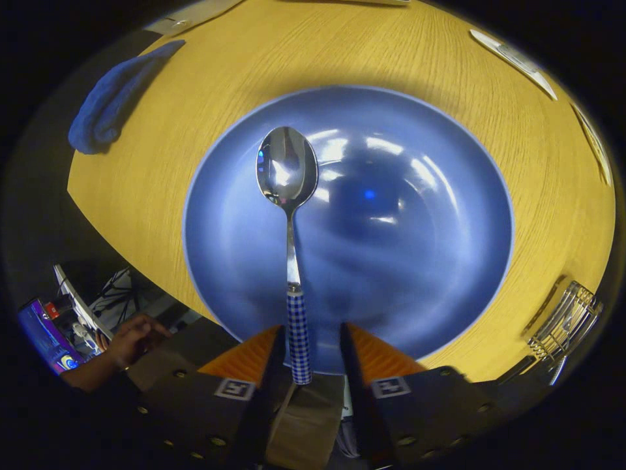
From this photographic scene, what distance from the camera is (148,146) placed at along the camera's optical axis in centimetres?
19.3

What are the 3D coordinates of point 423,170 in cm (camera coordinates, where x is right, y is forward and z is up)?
(7.7, 13.1, 5.3)

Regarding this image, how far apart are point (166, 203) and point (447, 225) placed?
27.7cm

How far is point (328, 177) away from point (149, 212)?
0.754 feet

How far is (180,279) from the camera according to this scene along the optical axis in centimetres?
22.5

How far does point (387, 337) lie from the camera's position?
144 mm

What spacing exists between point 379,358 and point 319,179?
136mm

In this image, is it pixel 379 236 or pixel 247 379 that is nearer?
pixel 247 379

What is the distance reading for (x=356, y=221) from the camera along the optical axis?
0.493ft

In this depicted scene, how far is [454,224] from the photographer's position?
130 millimetres

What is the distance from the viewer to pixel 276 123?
12.3 cm

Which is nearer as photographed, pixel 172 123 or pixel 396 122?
pixel 396 122

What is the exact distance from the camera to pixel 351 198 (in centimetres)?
14.8

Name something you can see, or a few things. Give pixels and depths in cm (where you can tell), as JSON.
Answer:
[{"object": "wooden table", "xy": [166, 176], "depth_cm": 19.5}, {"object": "folded blue cloth", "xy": [108, 104]}, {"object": "metal spoon", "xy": [287, 172]}, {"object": "blue-checked handle", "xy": [298, 336], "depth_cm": 12.9}, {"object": "wire cutlery holder", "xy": [567, 320]}, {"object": "blue plate", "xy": [446, 260], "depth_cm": 13.6}]

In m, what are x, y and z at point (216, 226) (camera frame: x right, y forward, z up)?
(-0.071, 0.148, 0.007)

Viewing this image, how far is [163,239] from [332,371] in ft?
0.801

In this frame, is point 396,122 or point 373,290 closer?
point 396,122

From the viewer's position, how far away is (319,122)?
12.6 cm
